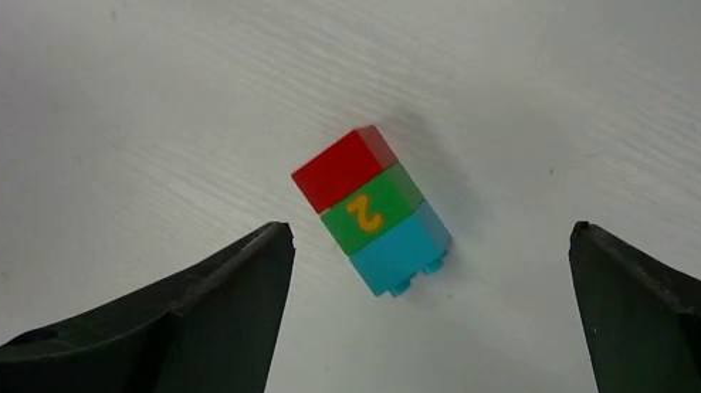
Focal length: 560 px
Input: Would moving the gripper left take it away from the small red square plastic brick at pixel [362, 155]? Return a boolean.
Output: false
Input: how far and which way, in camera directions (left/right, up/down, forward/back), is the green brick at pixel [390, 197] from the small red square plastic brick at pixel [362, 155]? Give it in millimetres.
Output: right by 10 millimeters / down by 16 millimeters / forward by 0 millimeters
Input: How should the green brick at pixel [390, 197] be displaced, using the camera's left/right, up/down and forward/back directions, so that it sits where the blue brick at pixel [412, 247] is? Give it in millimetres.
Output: right by 8 millimeters / down by 18 millimeters / forward by 1 millimeter
